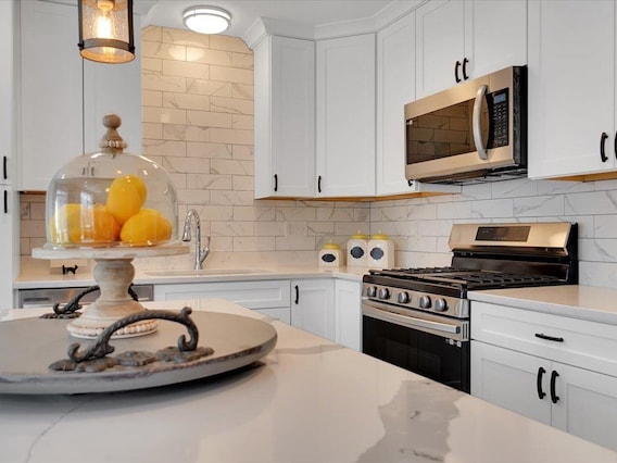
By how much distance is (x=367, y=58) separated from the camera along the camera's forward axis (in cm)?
350

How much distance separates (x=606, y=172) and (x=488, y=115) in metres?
0.60

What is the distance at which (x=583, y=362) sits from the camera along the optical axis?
5.83 feet

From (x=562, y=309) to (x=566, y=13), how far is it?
121 cm

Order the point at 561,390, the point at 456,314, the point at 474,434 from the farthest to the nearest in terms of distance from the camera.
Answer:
the point at 456,314 > the point at 561,390 > the point at 474,434

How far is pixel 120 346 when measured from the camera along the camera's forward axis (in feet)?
2.95

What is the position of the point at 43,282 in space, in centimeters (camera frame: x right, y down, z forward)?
(-135, 26, 271)

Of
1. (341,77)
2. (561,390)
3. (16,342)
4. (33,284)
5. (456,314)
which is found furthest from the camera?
(341,77)

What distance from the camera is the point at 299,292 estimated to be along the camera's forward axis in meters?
3.31

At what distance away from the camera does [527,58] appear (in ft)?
7.86

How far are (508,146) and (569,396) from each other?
1.10 metres

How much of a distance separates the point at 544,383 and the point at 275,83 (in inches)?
96.5

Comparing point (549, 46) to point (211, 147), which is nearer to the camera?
point (549, 46)

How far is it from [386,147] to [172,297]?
1585mm

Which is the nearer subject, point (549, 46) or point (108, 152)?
point (108, 152)

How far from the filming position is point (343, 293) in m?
3.31

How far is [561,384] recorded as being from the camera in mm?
1857

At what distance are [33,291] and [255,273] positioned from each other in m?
1.31

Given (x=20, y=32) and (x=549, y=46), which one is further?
(x=20, y=32)

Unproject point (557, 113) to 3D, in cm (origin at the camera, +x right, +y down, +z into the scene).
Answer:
(103, -49, 224)

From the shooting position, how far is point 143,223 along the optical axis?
3.00 ft

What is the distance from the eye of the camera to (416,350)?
2491 mm

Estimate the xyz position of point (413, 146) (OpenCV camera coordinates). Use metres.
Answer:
(0.60, -0.49, 3.08)
